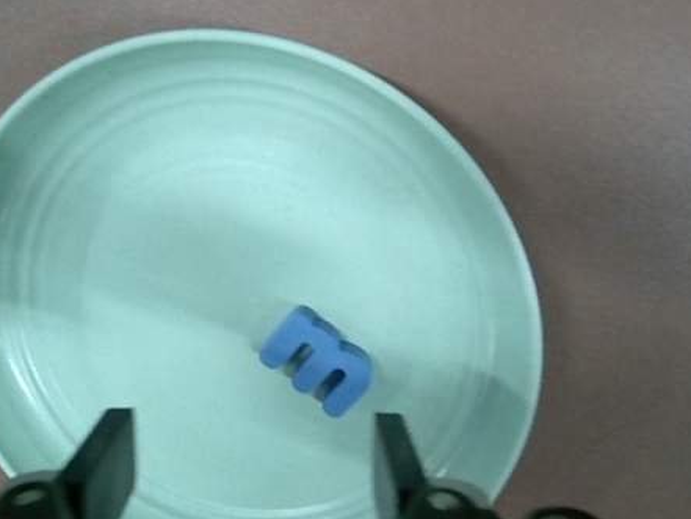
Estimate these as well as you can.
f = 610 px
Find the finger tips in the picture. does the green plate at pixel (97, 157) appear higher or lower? In the picture, the green plate at pixel (97, 157) appears higher than the finger tips.
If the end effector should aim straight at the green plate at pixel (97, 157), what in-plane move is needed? Jog 5.6 cm to the left and 8.2 cm up.
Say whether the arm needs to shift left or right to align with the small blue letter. Right, that's it.
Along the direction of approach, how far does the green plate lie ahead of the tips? Around 5.1 cm forward.
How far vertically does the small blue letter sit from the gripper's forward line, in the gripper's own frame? 1.5 cm up relative to the gripper axis.
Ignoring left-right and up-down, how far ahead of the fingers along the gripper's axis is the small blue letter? Still 4.2 cm.
